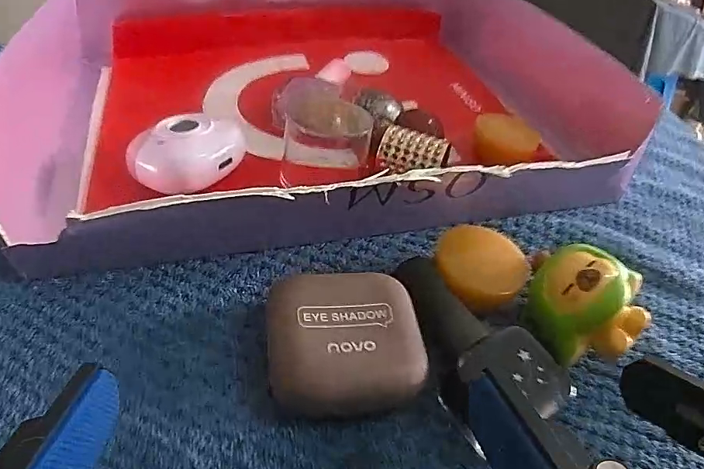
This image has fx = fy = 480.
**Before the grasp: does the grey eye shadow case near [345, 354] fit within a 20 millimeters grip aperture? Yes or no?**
No

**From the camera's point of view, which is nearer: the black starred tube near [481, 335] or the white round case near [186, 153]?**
The black starred tube

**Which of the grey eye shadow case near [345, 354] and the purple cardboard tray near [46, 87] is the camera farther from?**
The purple cardboard tray

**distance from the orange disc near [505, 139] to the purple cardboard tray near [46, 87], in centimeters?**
24 centimeters

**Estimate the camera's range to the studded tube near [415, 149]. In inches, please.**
8 inches

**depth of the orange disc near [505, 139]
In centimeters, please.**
23 centimeters

